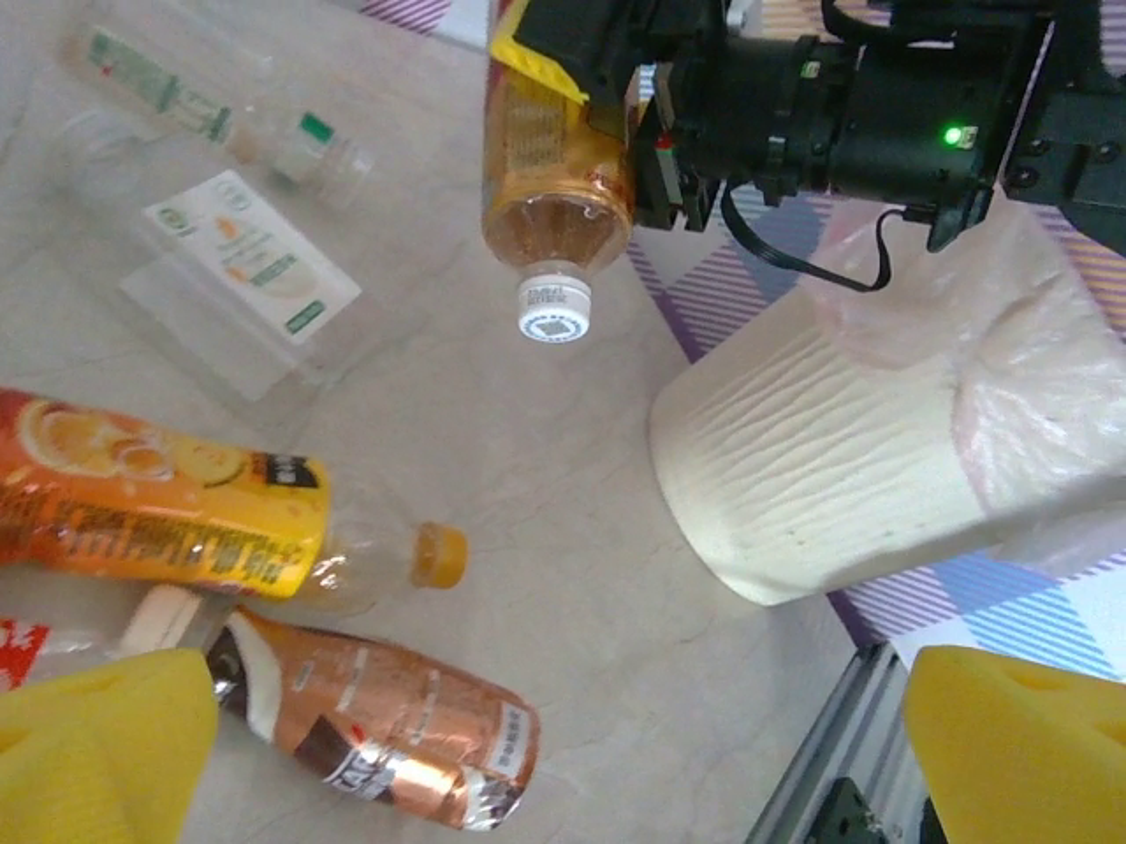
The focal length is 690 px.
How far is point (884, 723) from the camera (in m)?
0.61
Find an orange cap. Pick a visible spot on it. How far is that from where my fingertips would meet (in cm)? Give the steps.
Where the fingertips would meet: at (558, 685), depth: about 9.3 cm
Orange cap: at (440, 545), depth: about 32.4 cm
Ahead = object depth - fingertip depth = 32.4 - 9.3 = 23.1 cm
Right of the fingertips: about -5.3 cm
Down from the fingertips: about 2.2 cm
Straight-line distance = sqrt(ahead^2 + right^2 + down^2) = sqrt(23.1^2 + (-5.3)^2 + 2.2^2) = 23.8 cm
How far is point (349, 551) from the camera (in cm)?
28.6
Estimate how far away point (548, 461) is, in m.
0.48
